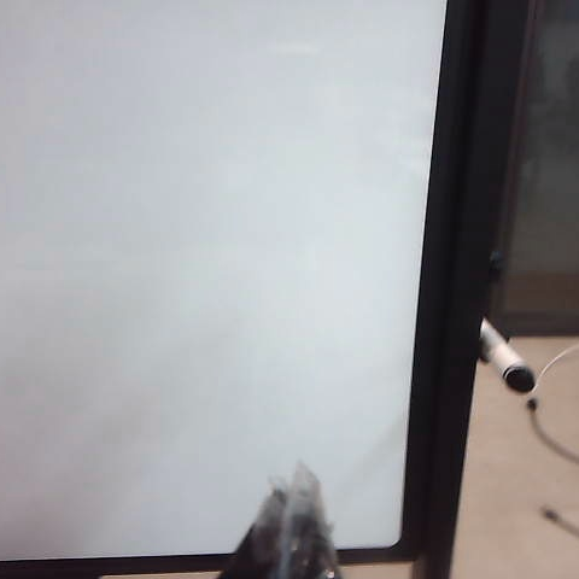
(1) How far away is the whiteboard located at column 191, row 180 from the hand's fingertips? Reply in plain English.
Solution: Measured at the fingertips, my distance to the whiteboard is 0.227 m.
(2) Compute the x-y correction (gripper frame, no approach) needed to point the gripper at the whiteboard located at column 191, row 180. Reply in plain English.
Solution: To line the gripper up with the whiteboard located at column 191, row 180 in its own frame, it should move 0.075 m to the left and 0.022 m down.
